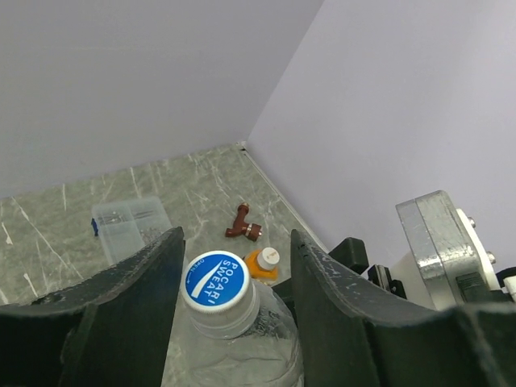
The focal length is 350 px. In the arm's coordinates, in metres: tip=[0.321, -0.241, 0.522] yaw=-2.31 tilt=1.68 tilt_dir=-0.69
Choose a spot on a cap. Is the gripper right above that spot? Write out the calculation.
Cap: pixel (220, 296)
Going straight down, the gripper lands at: (230, 246)
Gap right in the image ≈ -0.002 m
Gap up in the image ≈ -0.023 m
Image right, in the arm's axes = (cos(yaw), sin(yaw)) = (cos(-2.31), sin(-2.31)) = (-0.674, -0.739)
Image up, in the arm's axes = (-sin(yaw), cos(yaw)) = (0.739, -0.674)
Move = gap right · image right + gap up · image up = -0.002 · (-0.674, -0.739) + (-0.023) · (0.739, -0.674) = (-0.016, 0.017) m
Target = tip + move = (0.321, -0.241) + (-0.016, 0.017) = (0.305, -0.224) m
Distance to move = √((-0.016)² + 0.017²) = 0.023 m
Lined up (within 0.02 m)? 0.023 ≥ 0.02, so no
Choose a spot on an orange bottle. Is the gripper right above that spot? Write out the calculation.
Orange bottle: pixel (263, 260)
Going straight down, the gripper lands at: (230, 246)
Gap right in the image ≈ 0.149 m
Gap up in the image ≈ 0.214 m, ignoring height (the point only appears below the landing spot because of the viewpoint)
Image right, in the arm's axes = (cos(yaw), sin(yaw)) = (cos(-2.31), sin(-2.31)) = (-0.674, -0.739)
Image up, in the arm's axes = (-sin(yaw), cos(yaw)) = (0.739, -0.674)
Move = gap right · image right + gap up · image up = 0.149 · (-0.674, -0.739) + 0.214 · (0.739, -0.674) = (0.058, -0.254) m
Target = tip + move = (0.321, -0.241) + (0.058, -0.254) = (0.379, -0.495) m
Distance to move = √(0.058² + (-0.254)²) = 0.261 m
Lined up (within 0.02 m)? 0.261 ≥ 0.02, so no
